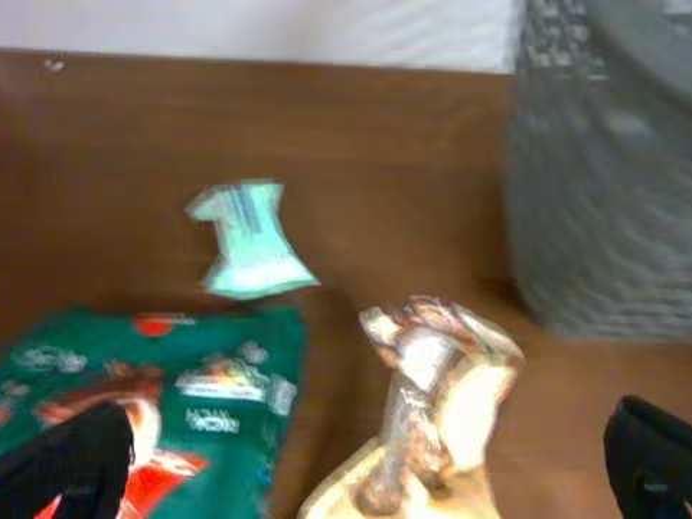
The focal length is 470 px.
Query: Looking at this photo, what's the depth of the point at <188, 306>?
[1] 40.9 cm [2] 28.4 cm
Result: [1]
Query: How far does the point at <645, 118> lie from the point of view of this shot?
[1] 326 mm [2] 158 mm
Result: [2]
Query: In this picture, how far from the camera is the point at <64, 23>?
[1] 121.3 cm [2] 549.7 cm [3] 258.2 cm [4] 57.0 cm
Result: [4]
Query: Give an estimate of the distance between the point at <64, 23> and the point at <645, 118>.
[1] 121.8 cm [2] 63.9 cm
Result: [2]
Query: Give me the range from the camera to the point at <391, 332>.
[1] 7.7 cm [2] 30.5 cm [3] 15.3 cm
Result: [2]
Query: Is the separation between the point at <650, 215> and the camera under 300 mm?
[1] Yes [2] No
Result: [1]
